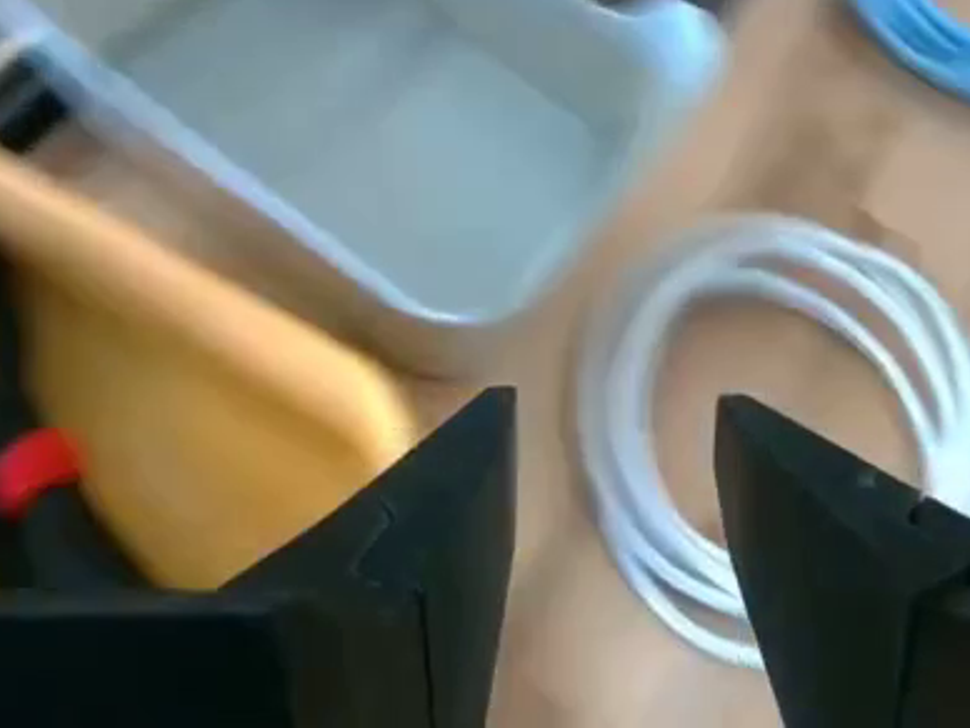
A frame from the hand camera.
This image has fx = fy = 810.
Question: My fingers need to get to the yellow bin @ (116, 451). Left or right, up or down, forward or back, by how much each? Answer in a sentence.
Answer: Relative to the gripper's fingertips, the yellow bin @ (116, 451) is positioned 14.8cm to the left, 8.3cm down and 12.8cm forward.

Question: How far does the TCP still need to travel forward to reach the level of the red tag @ (31, 471)? Answer in a sentence.
Answer: Ignoring sideways offset, the red tag @ (31, 471) is ahead of the fingertips along the tool axis by 9.2cm.

Question: Move the jaws to point at the red tag @ (31, 471): how far each way? Answer in a sentence.
Answer: Relative to where the gripper currently aims, the red tag @ (31, 471) lies 15.1cm to the left and 6.7cm down.

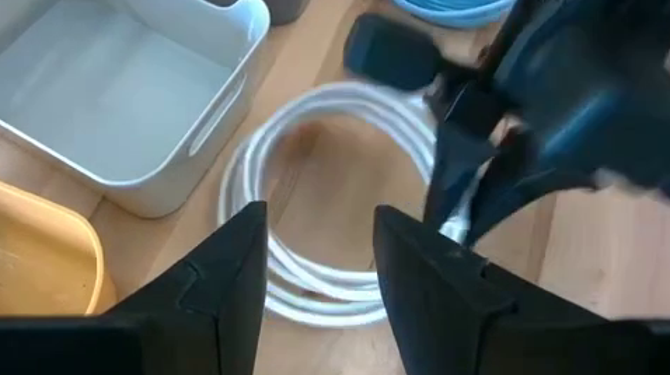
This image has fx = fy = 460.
Question: How far does the TCP still need to travel forward to reach the level of the coil @ (351, 100)? Answer in a sentence.
Answer: Ignoring sideways offset, the coil @ (351, 100) is ahead of the fingertips along the tool axis by 20.7cm.

